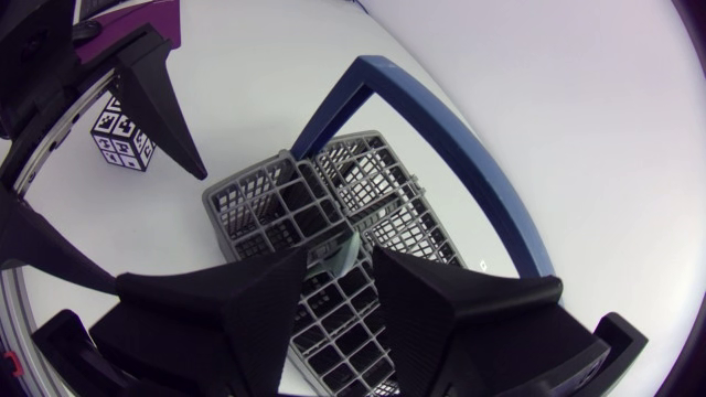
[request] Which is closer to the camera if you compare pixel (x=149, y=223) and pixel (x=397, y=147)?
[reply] Pixel (x=149, y=223).
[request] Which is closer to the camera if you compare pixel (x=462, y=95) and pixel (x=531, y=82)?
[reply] Pixel (x=531, y=82).
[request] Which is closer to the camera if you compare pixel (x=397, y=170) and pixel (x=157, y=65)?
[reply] Pixel (x=157, y=65).
